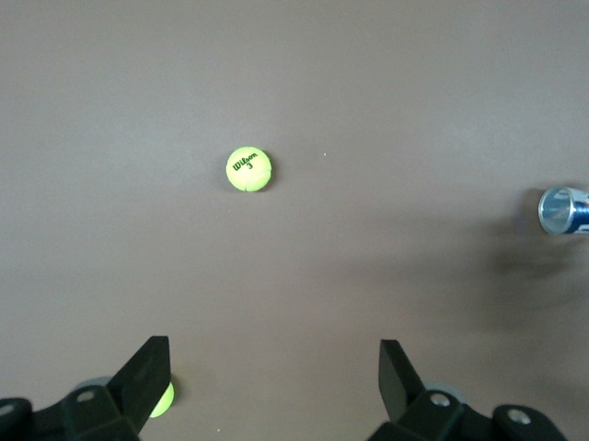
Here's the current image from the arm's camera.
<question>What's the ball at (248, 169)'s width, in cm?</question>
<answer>It measures about 7 centimeters.</answer>
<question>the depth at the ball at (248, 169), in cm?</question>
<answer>53 centimeters.</answer>
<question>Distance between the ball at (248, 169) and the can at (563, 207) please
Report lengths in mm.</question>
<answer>Approximately 483 millimeters.</answer>
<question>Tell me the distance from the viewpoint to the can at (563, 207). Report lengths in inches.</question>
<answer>About 21 inches from the camera.</answer>
